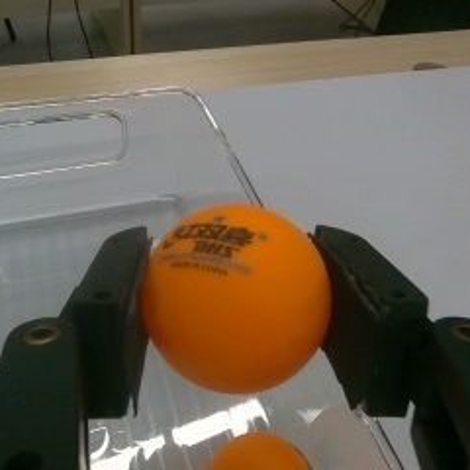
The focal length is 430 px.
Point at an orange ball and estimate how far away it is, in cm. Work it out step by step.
Pixel: (257, 451)
Endpoints: (220, 451), (298, 451)
Size in pixels = 298 - 220 = 78 px
Real size ≈ 2.7 cm
Distance = focal length × real size / size in pixels = 430 × 2.7 / 78 = 14.9 cm
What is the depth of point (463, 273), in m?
0.253
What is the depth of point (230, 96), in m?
0.344
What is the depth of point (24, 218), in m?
0.250
